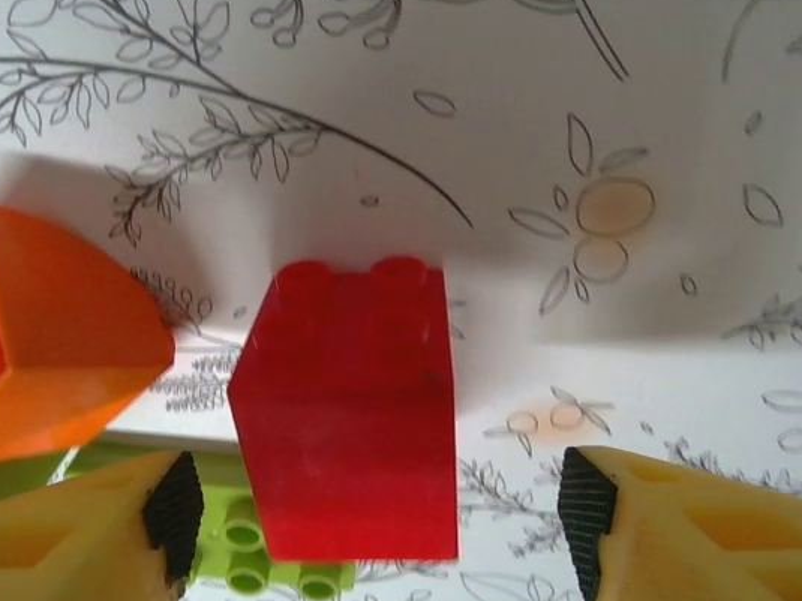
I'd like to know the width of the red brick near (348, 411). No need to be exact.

3 centimeters

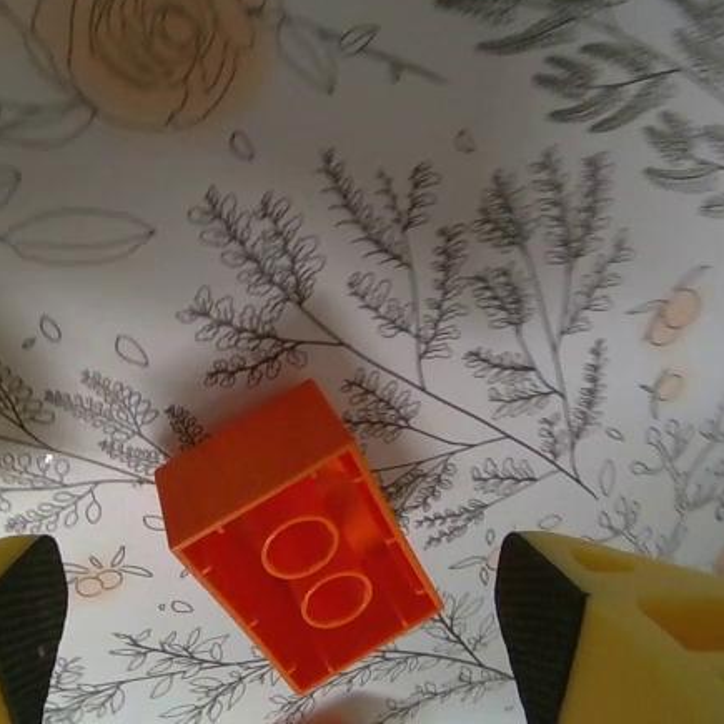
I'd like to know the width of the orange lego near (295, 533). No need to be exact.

3 centimeters

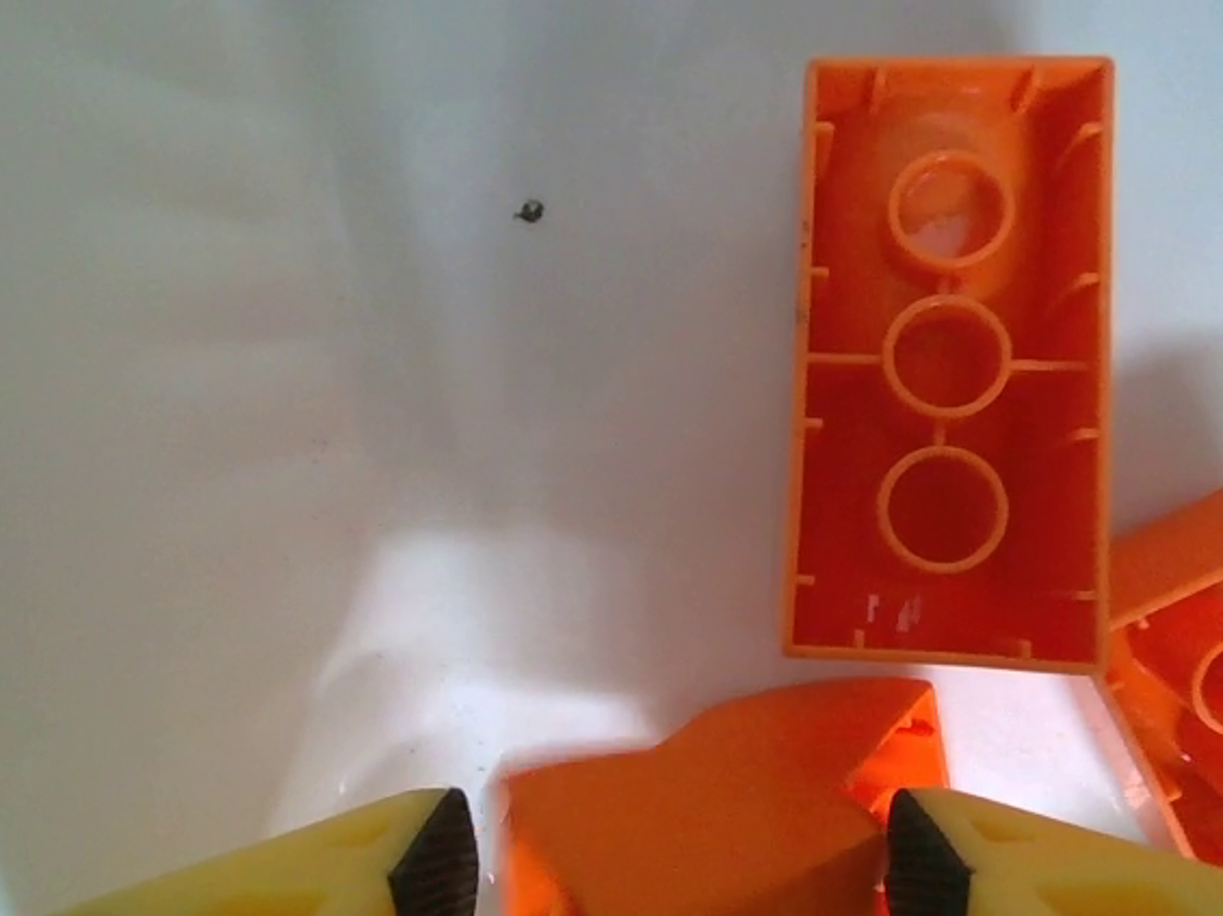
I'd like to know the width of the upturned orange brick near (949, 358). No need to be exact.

3 centimeters

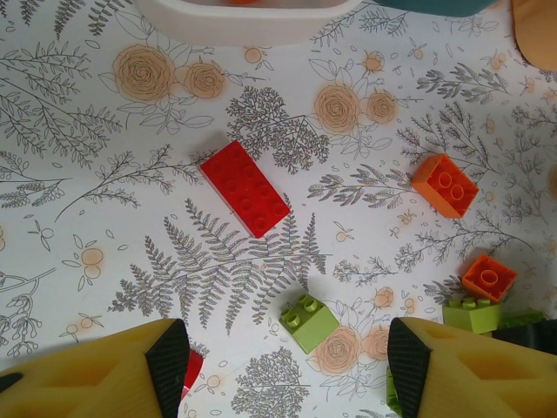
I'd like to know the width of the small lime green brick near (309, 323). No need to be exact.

3 centimeters

